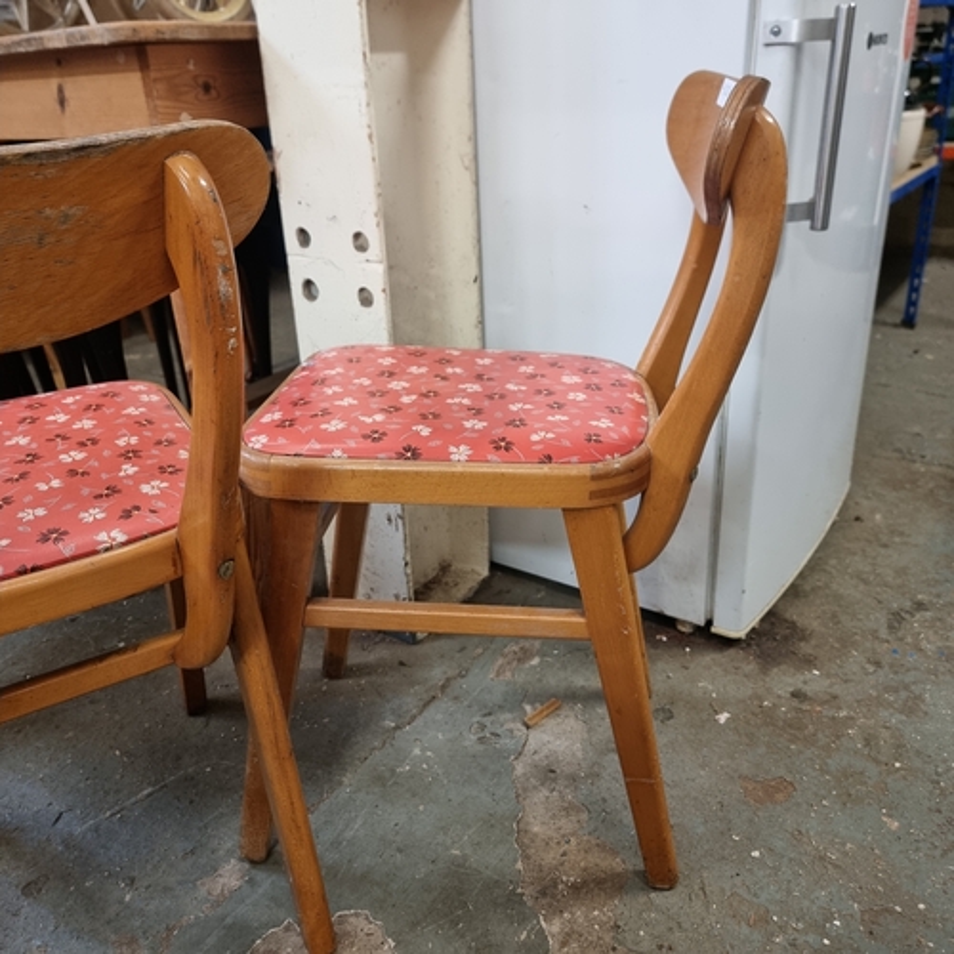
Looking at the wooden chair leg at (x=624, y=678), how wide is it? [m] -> About 0.04m
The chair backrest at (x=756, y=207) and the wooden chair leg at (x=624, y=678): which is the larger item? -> The chair backrest
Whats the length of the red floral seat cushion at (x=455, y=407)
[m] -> About 0.38m
